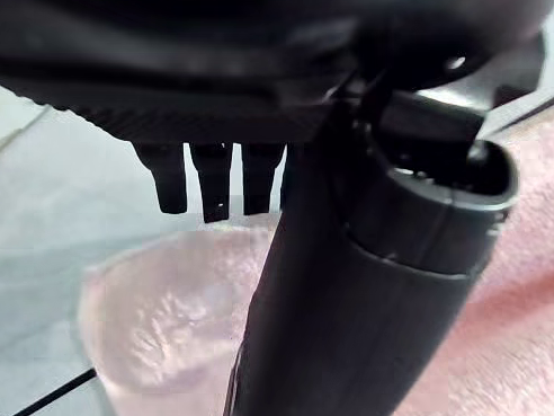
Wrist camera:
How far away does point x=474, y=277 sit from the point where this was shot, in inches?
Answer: Approximately 2.3 in
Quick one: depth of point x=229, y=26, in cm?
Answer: Approximately 4.5 cm
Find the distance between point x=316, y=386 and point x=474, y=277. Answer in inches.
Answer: Approximately 1.4 in
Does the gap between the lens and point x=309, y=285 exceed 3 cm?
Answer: Yes
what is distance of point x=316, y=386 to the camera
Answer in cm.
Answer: Approximately 6.5 cm
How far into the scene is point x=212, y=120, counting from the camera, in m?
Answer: Approximately 0.061 m
